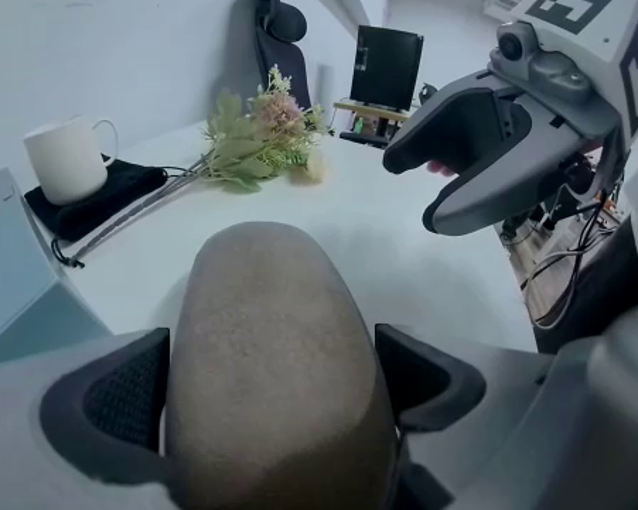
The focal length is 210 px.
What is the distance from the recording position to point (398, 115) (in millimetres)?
1026

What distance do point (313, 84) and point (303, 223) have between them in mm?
1319

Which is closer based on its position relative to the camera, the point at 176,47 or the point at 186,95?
the point at 176,47

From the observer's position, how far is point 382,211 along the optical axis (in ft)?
0.81

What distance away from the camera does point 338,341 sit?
0.07m

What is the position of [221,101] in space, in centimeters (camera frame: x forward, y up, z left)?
(18.1, 17.0, 10.2)

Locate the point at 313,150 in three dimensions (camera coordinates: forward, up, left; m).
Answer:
(0.261, 0.137, 0.004)

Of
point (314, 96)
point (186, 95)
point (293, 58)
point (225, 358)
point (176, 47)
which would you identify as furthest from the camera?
point (314, 96)

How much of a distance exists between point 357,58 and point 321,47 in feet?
0.77

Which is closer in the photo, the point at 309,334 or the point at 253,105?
the point at 309,334

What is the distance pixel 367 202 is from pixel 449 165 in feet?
0.34

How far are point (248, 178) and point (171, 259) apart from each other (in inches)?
5.18

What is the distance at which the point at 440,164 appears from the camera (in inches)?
6.62

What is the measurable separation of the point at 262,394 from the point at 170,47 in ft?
2.00

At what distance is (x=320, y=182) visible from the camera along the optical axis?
27.0 cm

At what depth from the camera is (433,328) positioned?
151mm

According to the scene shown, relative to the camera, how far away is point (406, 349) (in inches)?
2.97

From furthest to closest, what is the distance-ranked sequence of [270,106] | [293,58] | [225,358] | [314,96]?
[314,96], [293,58], [270,106], [225,358]

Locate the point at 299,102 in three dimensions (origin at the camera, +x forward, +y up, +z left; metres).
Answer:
(0.691, 0.579, 0.054)

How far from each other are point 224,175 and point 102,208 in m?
0.14

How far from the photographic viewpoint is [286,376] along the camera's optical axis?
0.184ft

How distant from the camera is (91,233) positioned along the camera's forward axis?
0.438ft

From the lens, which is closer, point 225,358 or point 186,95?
point 225,358
